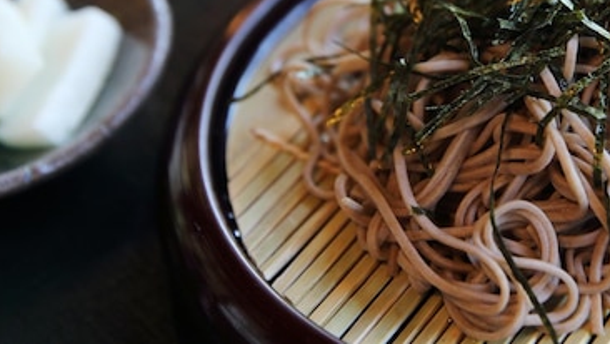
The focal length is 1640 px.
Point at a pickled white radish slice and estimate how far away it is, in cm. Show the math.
Location: (64, 79)
Edges: (22, 146), (105, 12)
Apparent span = sqrt((105 - 22)^2 + (146 - 12)^2) = 158 px
Actual span ≈ 4.2 cm
Distance from the camera = focal length * actual span / apparent span = 1640 * 4.2 / 158 = 43.6 cm
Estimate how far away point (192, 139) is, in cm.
41.5
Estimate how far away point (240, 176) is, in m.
0.415
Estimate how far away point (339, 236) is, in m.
0.401
